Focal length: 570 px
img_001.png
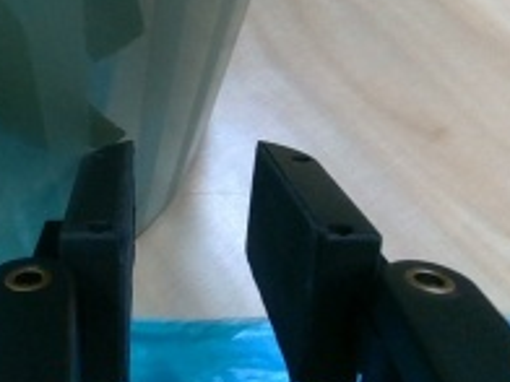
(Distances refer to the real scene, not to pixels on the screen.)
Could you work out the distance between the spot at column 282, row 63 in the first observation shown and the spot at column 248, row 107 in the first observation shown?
0.024 meters.

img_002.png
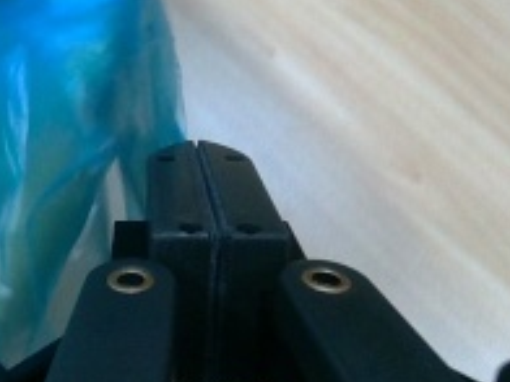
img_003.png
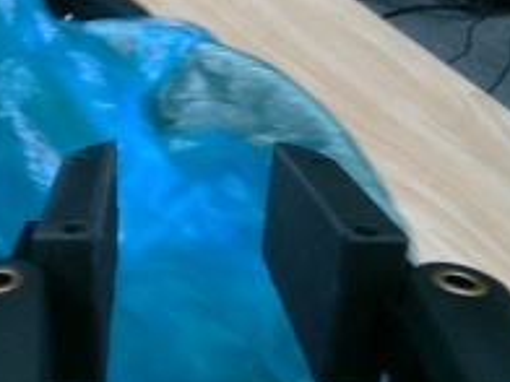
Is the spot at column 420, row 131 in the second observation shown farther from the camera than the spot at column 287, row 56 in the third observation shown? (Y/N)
N.

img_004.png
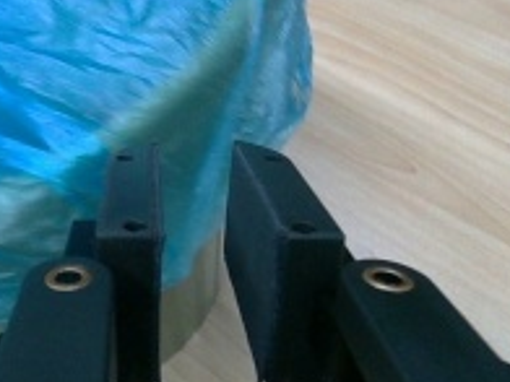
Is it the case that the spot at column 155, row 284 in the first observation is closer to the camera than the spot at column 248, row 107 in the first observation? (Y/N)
Y.

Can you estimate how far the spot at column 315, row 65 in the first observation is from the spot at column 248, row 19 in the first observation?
0.032 meters.

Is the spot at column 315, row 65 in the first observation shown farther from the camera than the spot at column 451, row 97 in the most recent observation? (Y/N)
N.

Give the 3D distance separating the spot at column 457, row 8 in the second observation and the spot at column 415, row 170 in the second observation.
0.103 meters.

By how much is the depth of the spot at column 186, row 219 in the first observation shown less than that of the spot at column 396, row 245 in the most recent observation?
0.149 meters.

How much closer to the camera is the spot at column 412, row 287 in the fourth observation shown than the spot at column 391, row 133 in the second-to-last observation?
0.423 meters.

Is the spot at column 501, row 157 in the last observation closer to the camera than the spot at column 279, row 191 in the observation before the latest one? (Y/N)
N.

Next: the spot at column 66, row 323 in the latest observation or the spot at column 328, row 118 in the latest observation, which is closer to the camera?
The spot at column 66, row 323 in the latest observation.

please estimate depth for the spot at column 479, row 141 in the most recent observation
0.359 meters.

